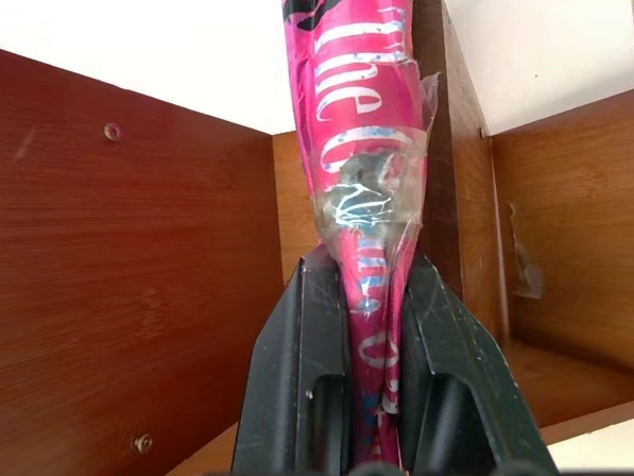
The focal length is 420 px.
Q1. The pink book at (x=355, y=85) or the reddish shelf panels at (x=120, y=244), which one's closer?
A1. It looks like the pink book is nearer.

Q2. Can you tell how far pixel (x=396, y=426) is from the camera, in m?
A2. I'd estimate 0.071 m.

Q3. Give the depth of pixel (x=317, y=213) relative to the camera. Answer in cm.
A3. Around 7.7 cm.

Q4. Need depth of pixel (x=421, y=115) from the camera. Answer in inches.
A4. I'd say 3.1 in.

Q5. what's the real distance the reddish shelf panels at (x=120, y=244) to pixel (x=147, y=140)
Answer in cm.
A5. Approximately 5.3 cm.

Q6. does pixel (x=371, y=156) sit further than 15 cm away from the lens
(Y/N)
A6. N.

